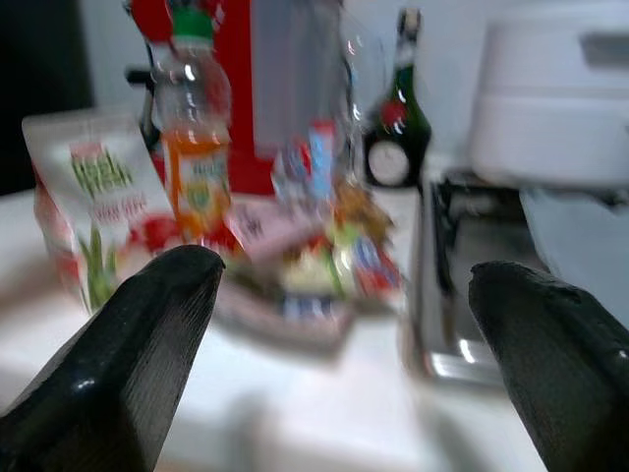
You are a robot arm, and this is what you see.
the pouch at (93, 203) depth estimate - 24.3 cm
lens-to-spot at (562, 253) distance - 23.1 cm
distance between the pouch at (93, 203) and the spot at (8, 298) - 9.1 cm
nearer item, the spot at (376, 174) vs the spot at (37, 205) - the spot at (37, 205)
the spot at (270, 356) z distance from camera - 21.0 cm
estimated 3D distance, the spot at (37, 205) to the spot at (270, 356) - 16.9 cm
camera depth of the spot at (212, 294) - 9.8 cm
